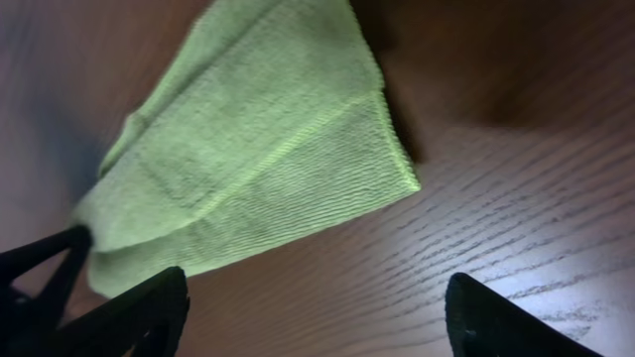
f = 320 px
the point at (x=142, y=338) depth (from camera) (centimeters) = 7.5
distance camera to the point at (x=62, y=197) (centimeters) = 33.5
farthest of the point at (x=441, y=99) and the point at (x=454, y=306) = point at (x=441, y=99)
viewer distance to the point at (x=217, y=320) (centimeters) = 26.8
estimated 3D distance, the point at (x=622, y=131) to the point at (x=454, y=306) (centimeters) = 9.1
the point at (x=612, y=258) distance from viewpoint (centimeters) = 12.6
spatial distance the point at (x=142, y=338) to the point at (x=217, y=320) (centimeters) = 21.4
